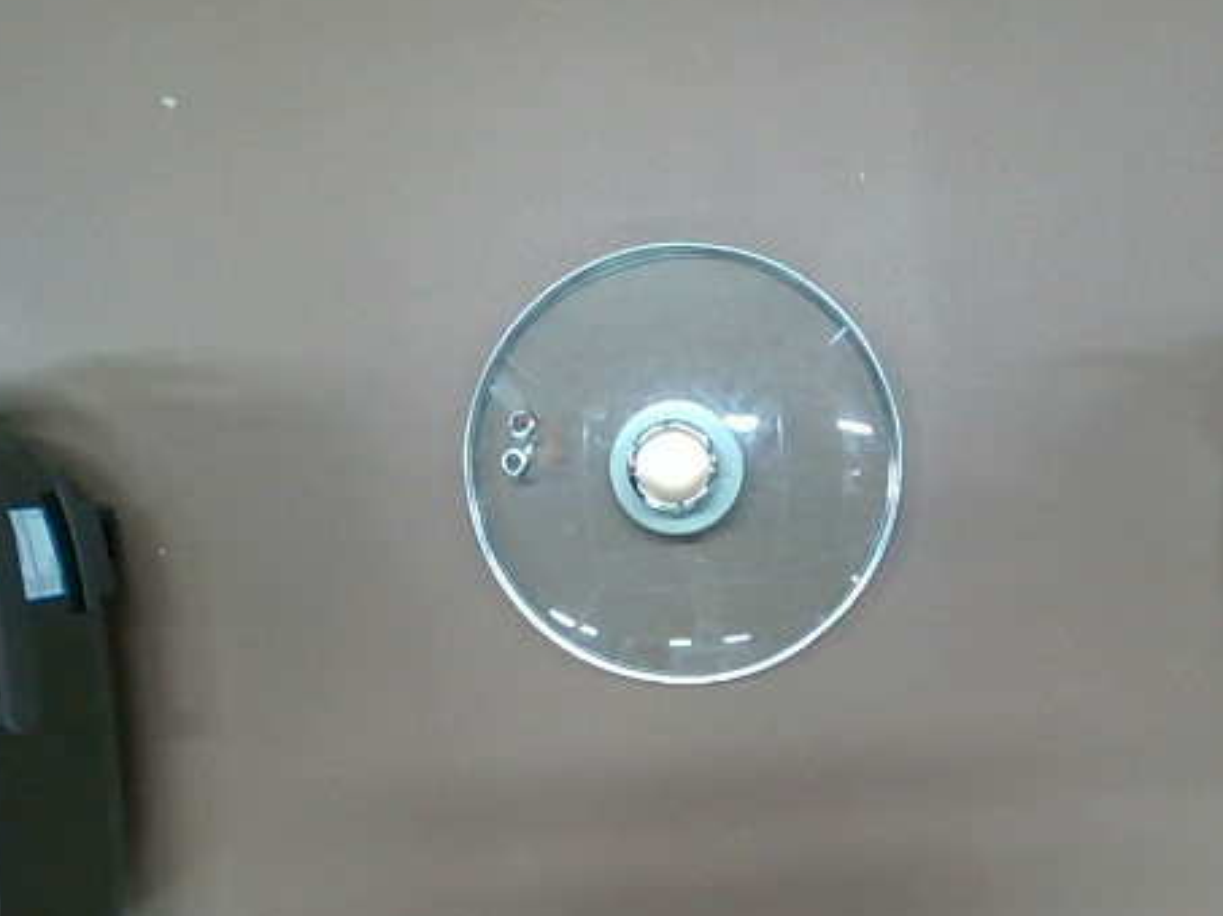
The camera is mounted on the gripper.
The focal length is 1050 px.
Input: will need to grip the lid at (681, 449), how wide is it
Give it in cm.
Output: 24.0 cm.
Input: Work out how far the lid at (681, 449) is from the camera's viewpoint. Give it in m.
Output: 0.522 m.
